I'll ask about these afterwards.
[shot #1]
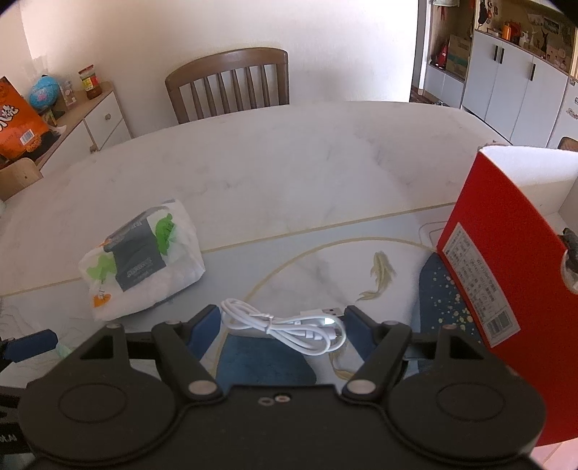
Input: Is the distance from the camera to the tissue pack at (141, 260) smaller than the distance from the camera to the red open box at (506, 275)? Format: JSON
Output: {"result": false}
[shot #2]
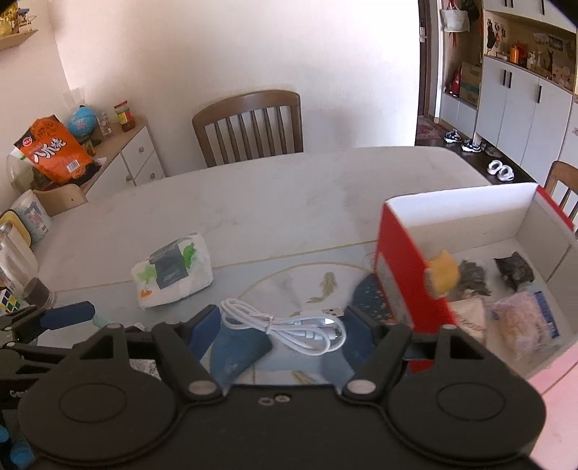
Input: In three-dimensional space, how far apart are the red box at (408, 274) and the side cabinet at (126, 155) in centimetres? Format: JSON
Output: {"result_cm": 99.7}
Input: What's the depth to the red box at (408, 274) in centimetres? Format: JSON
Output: {"result_cm": 22.4}
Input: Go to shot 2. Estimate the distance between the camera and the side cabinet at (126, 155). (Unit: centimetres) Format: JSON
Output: {"result_cm": 83.9}
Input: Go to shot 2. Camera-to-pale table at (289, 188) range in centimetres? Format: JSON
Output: {"result_cm": 47.8}
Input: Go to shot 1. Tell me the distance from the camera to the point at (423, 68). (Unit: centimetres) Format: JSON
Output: {"result_cm": 207.7}
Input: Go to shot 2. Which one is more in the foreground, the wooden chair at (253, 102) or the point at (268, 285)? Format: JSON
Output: {"result": "point at (268, 285)"}
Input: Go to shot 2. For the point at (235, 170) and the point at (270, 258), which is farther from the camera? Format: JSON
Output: {"result": "point at (235, 170)"}
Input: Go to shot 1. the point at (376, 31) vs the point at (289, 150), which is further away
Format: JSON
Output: {"result": "point at (376, 31)"}
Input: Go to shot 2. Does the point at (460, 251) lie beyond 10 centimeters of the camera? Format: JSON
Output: {"result": true}
